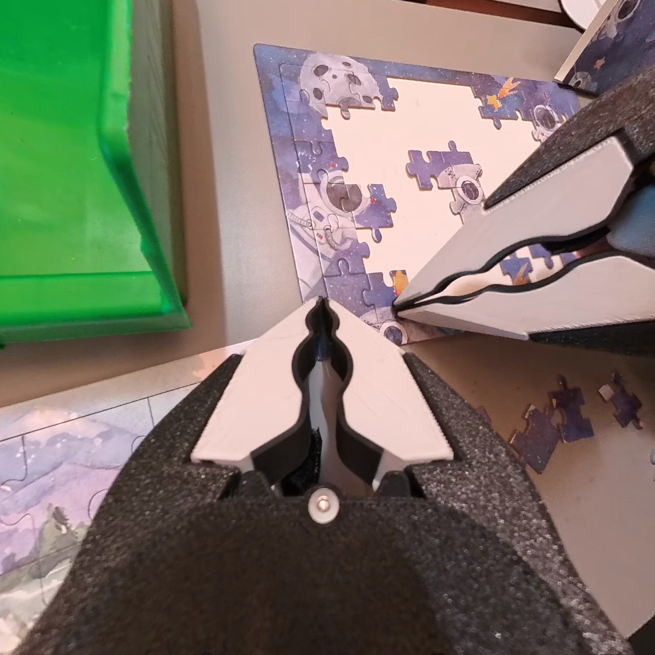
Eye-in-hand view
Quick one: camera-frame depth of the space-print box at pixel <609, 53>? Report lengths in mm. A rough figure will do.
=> approximately 246 millimeters
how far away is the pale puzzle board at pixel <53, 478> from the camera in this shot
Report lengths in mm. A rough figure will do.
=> approximately 113 millimeters
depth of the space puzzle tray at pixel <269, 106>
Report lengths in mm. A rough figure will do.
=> approximately 180 millimeters
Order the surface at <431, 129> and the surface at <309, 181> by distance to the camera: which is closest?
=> the surface at <309, 181>
